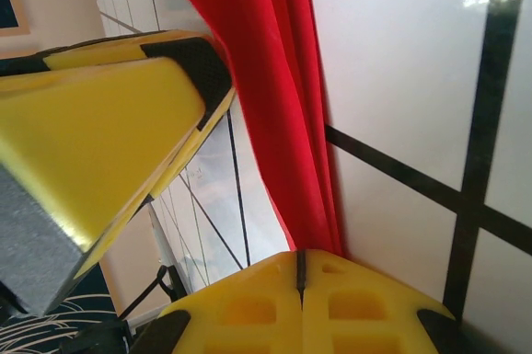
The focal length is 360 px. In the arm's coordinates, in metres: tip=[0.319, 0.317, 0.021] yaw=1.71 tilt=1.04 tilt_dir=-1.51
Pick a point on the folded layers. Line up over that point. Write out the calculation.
Folded layers: pixel (249, 31)
Spot straight below the gripper: (329, 259)
Offset right in the image ≈ -0.024 m
Offset up in the image ≈ 0.058 m
Image right, in the arm's axes = (cos(yaw), sin(yaw)) = (cos(1.71), sin(1.71)) = (-0.139, 0.990)
Image up, in the arm's axes = (-sin(yaw), cos(yaw)) = (-0.990, -0.139)
Move = offset right · image right + offset up · image up = -0.024 · (-0.139, 0.990) + 0.058 · (-0.990, -0.139) = (-0.054, -0.032) m
Goal = tip + move = (0.319, 0.317) + (-0.054, -0.032) = (0.265, 0.285) m
Length of the move = √((-0.054)² + (-0.032)²) = 0.063 m
Lined up before the move (within 0.02 m)? 0.063 ≥ 0.02, so no
